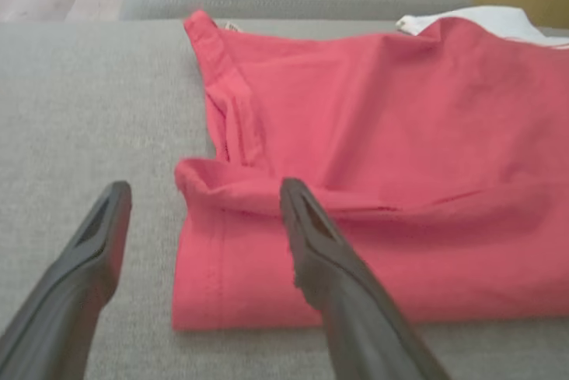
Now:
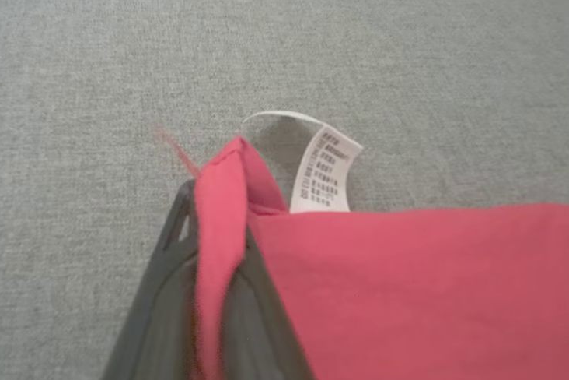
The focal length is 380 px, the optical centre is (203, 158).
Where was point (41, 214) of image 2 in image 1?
[110, 95]
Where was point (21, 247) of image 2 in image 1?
[101, 104]
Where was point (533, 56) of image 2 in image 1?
hidden
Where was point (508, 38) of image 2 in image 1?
hidden
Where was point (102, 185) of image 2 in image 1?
[139, 87]
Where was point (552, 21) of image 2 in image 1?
hidden
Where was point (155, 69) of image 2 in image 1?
[166, 55]
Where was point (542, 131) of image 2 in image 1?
hidden
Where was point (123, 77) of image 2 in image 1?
[150, 57]
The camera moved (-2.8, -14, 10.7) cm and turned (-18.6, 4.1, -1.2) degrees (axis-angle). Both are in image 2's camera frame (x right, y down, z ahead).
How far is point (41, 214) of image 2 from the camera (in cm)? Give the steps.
In image 1: (110, 95)
Lens distortion: small
With the camera's turn undone = (110, 95) rotated by (18.6, -4.1, 1.2) degrees = (70, -50)
Shift in y = -50 − 214 = -264 px
Pixels from centre = -50 − 158 = -208 px
Depth = (focal length × move down − pixels from centre × move ahead) ÷ shift = (380 × (-14) − (-208) × 10.7) ÷ (-264) = (-5320 − (-2225.6)) ÷ (-264) = -3094.4 ÷ (-264) = 11.7 cm
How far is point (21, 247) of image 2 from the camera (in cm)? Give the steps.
In image 1: (101, 104)
Lens distortion: small
With the camera's turn undone = (101, 104) rotated by (18.6, -4.1, 1.2) degrees = (61, -39)
Shift in y = -39 − 247 = -286 px
Pixels from centre = -39 − 158 = -197 px
Depth = (focal length × move down − pixels from centre × move ahead) ÷ shift = (380 × (-14) − (-197) × 10.7) ÷ (-286) = (-5320 − (-2107.9)) ÷ (-286) = -3212.1 ÷ (-286) = 11.2 cm
